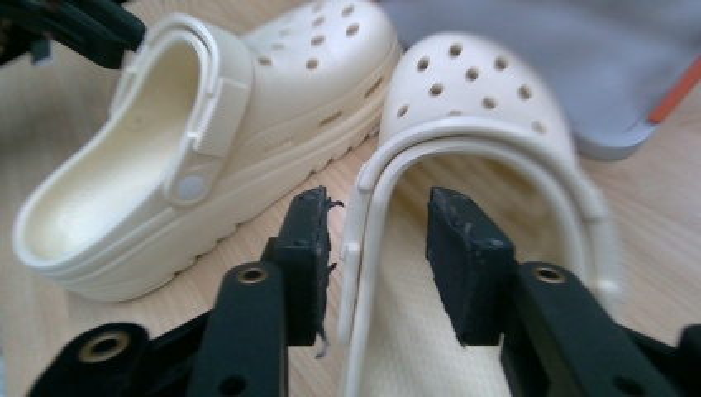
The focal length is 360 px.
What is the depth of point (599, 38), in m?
0.23
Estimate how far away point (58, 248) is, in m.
0.20
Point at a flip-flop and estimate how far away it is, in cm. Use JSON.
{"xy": [210, 143], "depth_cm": 17.2}
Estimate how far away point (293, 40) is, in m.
0.21
